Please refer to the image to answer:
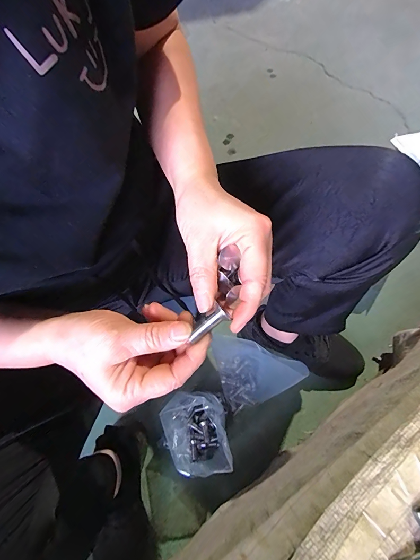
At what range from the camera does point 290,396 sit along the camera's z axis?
1.940ft

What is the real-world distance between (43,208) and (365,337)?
2.127 feet

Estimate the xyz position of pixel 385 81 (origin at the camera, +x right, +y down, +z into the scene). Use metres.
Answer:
(0.567, -0.640, 0.956)

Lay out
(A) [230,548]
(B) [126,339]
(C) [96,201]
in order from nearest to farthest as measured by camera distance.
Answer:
(B) [126,339], (C) [96,201], (A) [230,548]

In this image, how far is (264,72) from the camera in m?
0.993

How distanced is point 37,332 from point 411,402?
36.6 cm

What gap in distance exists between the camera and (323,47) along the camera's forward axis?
1.045 meters

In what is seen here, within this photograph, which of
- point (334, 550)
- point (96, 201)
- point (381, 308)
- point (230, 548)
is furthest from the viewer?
point (381, 308)

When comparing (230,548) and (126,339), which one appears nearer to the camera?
(126,339)

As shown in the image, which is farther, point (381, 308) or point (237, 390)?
point (381, 308)

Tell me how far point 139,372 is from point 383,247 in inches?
9.06

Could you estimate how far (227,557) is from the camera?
0.291m

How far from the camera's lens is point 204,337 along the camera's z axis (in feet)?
0.710

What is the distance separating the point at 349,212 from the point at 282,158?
10.0 centimetres

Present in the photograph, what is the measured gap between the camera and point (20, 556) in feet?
0.774

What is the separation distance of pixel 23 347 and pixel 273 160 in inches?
11.66

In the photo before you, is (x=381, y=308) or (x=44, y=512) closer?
(x=44, y=512)

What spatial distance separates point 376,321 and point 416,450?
415 millimetres

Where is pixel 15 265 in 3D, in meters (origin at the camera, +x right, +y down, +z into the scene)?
(-0.131, -0.009, 0.199)

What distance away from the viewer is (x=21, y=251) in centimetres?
19.9

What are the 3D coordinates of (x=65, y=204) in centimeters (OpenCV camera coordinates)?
(-10.2, -5.3, 20.8)

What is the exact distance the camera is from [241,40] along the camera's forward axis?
1.058m

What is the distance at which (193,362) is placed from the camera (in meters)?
0.213
